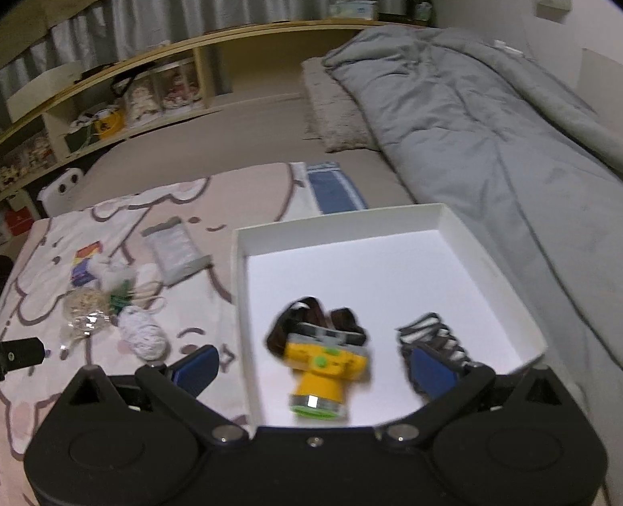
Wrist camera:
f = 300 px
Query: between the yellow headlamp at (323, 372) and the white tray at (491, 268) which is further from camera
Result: white tray
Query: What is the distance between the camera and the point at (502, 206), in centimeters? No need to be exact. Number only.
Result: 35
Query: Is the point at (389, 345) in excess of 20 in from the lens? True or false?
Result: False.
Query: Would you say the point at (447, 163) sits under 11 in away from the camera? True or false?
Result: False.
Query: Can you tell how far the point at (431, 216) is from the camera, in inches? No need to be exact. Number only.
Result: 17
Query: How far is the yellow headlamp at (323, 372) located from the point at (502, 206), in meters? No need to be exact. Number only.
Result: 0.33
